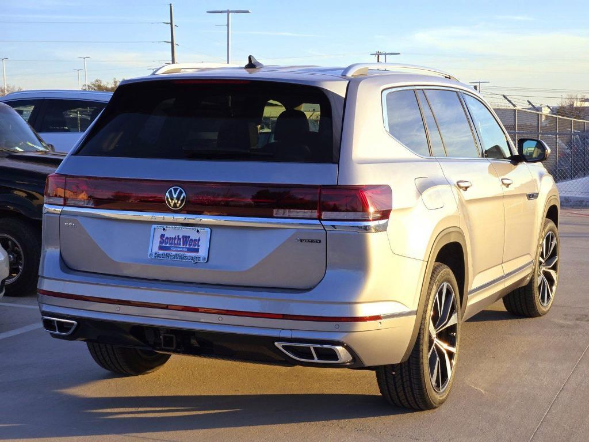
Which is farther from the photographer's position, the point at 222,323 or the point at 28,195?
the point at 28,195

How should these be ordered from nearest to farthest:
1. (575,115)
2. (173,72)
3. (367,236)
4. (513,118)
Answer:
(367,236) → (173,72) → (513,118) → (575,115)

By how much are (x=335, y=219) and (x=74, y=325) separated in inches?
58.7

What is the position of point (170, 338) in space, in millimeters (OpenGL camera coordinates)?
(-613, -582, -4141)

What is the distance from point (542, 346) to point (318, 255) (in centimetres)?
295

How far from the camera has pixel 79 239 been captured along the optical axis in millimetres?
4270

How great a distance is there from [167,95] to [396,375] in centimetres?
192

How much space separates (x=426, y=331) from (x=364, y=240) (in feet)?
2.70

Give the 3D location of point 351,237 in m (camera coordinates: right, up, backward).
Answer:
(0.26, -0.07, -3.83)

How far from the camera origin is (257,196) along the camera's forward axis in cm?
390

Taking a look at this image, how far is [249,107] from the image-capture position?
13.9 ft

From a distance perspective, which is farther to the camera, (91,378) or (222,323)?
(91,378)

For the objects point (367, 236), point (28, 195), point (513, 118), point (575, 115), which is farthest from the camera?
point (575, 115)

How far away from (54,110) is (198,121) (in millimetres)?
9346

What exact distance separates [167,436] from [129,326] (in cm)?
63

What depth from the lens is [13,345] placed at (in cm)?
623

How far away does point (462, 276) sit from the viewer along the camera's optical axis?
16.5 feet

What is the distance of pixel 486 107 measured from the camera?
6254 mm

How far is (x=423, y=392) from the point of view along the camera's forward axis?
4.48m

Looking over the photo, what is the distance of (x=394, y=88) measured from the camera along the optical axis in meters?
4.66

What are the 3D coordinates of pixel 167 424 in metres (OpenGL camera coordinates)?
(-0.68, -1.09, -4.49)

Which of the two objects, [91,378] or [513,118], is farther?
[513,118]

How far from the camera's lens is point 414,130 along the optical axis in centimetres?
477
